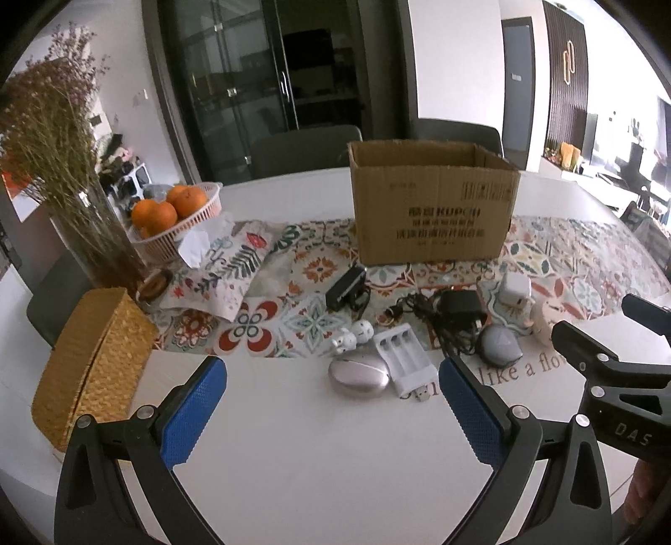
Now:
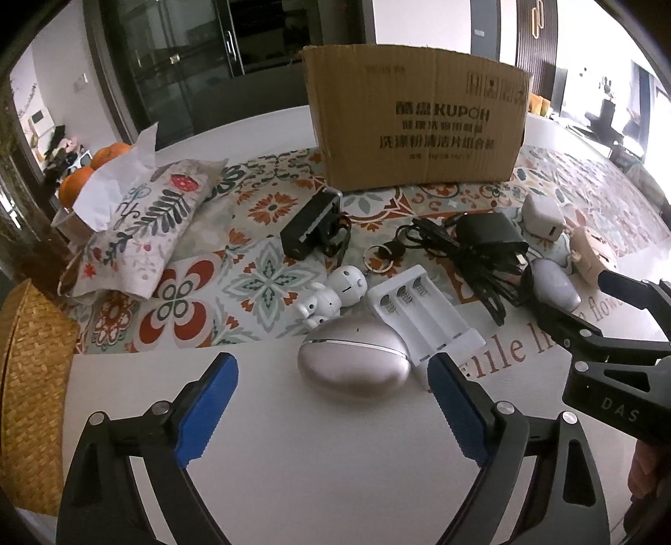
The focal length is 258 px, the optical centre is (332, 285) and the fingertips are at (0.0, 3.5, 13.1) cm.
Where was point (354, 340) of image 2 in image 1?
[360, 362]
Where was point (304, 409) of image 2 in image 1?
[327, 399]
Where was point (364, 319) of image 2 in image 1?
[368, 352]
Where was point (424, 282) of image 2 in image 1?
[409, 334]
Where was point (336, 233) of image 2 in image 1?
[360, 295]
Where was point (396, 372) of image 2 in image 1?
[381, 382]
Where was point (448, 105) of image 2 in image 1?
[447, 208]
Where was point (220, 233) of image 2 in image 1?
[281, 283]
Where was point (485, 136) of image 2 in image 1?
[476, 228]
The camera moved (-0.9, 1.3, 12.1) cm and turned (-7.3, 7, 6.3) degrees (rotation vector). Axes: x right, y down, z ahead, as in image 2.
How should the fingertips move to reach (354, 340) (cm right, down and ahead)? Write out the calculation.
Same point in image 1: (360, 362)
Lens distortion: small
Without the rotation = (360, 362) rotated by (7.3, -7, -6.3) degrees = (334, 325)
Disparity in x = 334 − 354 = -20 px
Pixels from centre = 334 − 332 = 2 px
Depth = (focal length × move right − pixels from centre × move ahead) ÷ disparity = (258 × (-0.9) − 2 × 12.1) ÷ (-20) = (-232.2 − 24.2) ÷ (-20) = -256.4 ÷ (-20) = 12.8 cm
Right of the camera = (x − centre x) × depth ÷ focal length = (354 − 332) × 12.8 ÷ 258 = 1.1 cm
Down from the camera = (y − centre y) × depth ÷ focal length = (340 − 285) × 12.8 ÷ 258 = 2.7 cm
Offset = (right, down, depth) − fingertips = (1.1, 2.7, 12.8) − (0.0, 3.5, 13.1) = (1.1, -0.8, -0.3) cm
Would closing now pinch that exact spot? yes
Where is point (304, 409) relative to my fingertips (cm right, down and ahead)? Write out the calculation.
Same point in image 1: (327, 399)
Lens distortion: small
Without the rotation = (327, 399) rotated by (7.3, -7, -6.3) degrees = (307, 364)
Disparity in y = 364 − 409 = -45 px
Pixels from centre = 364 − 285 = 79 px
Depth = (focal length × move down − pixels from centre × move ahead) ÷ disparity = (258 × 1.3 − 79 × 12.1) ÷ (-45) = (335.4 − 955.9) ÷ (-45) = -620.5 ÷ (-45) = 13.8 cm
Right of the camera ≈ -1.6 cm
Down from the camera ≈ 7.3 cm
Offset = (right, down, depth) − fingertips = (-1.6, 7.3, 13.8) − (0.0, 3.5, 13.1) = (-1.6, 3.8, 0.7) cm
Would closing now pinch that exact spot? no
